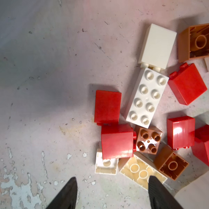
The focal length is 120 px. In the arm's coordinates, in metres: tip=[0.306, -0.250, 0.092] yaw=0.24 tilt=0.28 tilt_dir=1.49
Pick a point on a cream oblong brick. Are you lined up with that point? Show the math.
Cream oblong brick: pixel (137, 172)
Spot straight below the gripper: (109, 148)
Offset right in the image ≈ 0.040 m
Offset up in the image ≈ -0.042 m
Image right, in the arm's axes = (cos(yaw), sin(yaw)) = (cos(0.24), sin(0.24)) = (0.971, 0.238)
Image up, in the arm's axes = (-sin(yaw), cos(yaw)) = (-0.238, 0.971)
Move = offset right × image right + offset up × image up = 0.040 × (0.971, 0.238) + (-0.042) × (-0.238, 0.971) = (0.049, -0.031) m
Target = tip + move = (0.306, -0.250) + (0.049, -0.031) = (0.355, -0.281) m
Length of the move = √(0.049² + (-0.031)²) = 0.058 m
Lined up (within 0.02 m)? 0.058 ≥ 0.02, so no
